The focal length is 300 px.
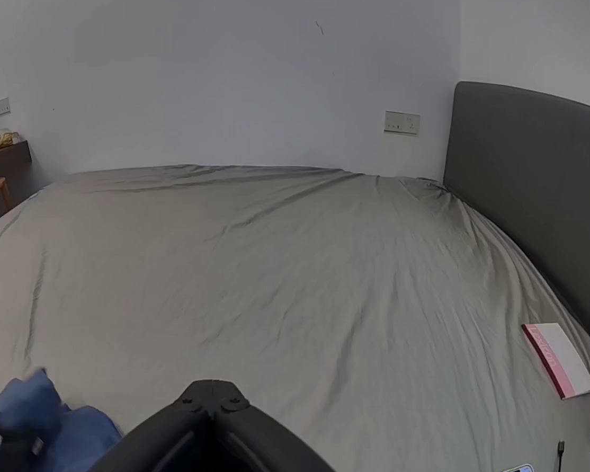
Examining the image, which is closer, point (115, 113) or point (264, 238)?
point (264, 238)

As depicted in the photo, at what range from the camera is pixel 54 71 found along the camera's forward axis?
1046 millimetres

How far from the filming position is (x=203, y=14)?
1038mm

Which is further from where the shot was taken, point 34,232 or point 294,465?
point 34,232

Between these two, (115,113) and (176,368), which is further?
(115,113)

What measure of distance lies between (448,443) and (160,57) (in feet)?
5.122

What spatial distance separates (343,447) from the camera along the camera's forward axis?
0.331 meters

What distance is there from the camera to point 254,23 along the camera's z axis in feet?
3.549

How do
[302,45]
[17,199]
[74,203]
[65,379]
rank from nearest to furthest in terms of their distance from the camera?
[65,379] → [74,203] → [302,45] → [17,199]

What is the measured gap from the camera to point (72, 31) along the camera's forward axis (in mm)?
967

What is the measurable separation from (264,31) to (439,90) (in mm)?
822

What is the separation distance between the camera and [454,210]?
1111mm

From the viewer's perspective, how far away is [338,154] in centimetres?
137.5

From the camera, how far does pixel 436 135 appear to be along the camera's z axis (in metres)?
1.335

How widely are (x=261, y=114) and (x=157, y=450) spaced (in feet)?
4.461

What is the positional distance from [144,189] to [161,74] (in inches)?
22.13

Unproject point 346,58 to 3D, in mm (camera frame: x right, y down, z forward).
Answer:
(263, -762, 1173)

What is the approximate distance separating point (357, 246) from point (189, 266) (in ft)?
1.417

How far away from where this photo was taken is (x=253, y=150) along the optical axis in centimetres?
134.8

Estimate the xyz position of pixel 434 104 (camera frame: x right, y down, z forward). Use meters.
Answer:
(0.682, -0.609, 1.269)

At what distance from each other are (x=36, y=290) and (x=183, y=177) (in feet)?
2.628

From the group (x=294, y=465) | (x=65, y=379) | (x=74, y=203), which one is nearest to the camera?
(x=294, y=465)

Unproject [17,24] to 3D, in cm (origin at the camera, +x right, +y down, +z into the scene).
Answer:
(-136.9, -123.3, 86.0)
